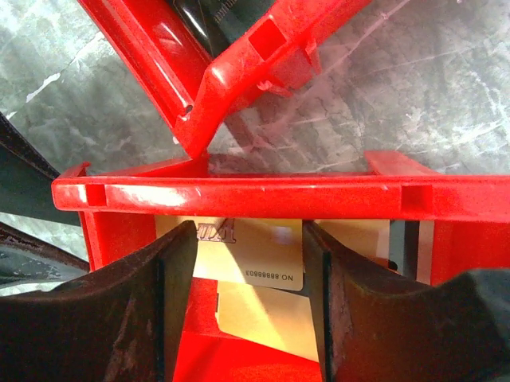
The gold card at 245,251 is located 1.4 centimeters from the end effector's fingertips.
